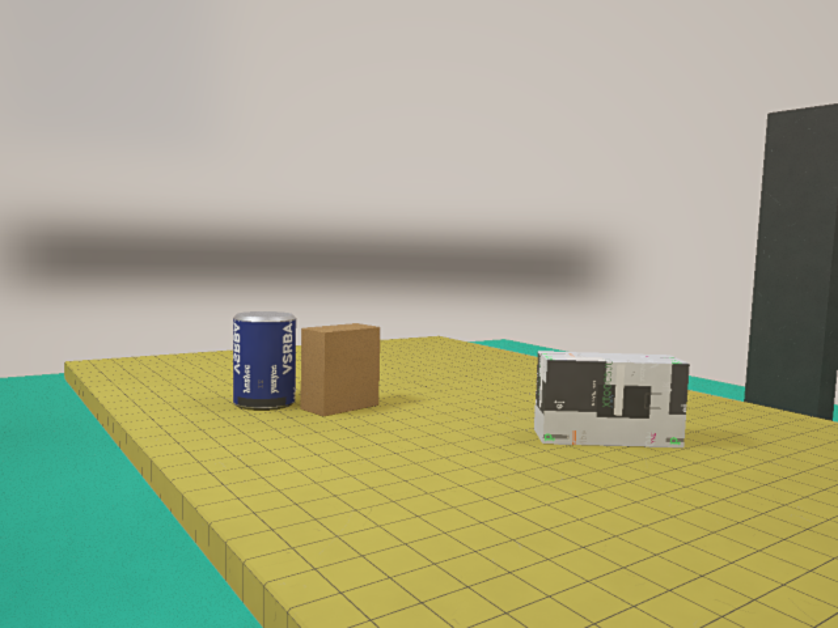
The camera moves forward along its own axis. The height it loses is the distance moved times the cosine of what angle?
about 84°

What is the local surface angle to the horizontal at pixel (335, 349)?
about 90°

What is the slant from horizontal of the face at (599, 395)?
about 90°

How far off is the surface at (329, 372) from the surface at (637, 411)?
about 33.6 cm

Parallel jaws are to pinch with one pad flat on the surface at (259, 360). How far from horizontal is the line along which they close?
about 0°

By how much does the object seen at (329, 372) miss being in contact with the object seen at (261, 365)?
about 1.6 cm

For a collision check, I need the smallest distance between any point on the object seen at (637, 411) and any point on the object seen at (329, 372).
about 19.8 cm

